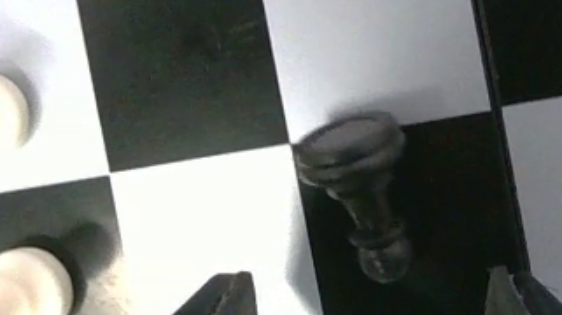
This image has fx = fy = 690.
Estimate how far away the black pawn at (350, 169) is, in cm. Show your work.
True size ≈ 2.2 cm
Opposite edges: (347, 117), (355, 255)
Size in the image = √((355 − 347)² + (255 − 117)²) = 138 px
Depth = focal length × true size / size in the image = 690 × 2.2 / 138 = 11.0 cm
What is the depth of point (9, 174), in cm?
11.7
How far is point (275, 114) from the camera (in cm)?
10.8
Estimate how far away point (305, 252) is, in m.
0.108
